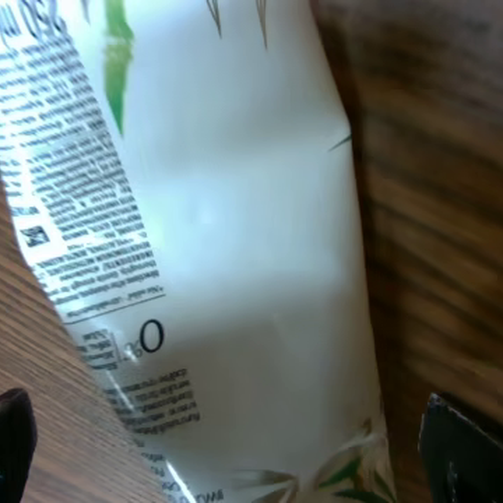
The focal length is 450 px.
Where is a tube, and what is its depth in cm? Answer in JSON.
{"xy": [165, 112], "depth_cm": 7.4}
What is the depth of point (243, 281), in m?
0.078
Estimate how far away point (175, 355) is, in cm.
7.8
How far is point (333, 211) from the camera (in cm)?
8.3
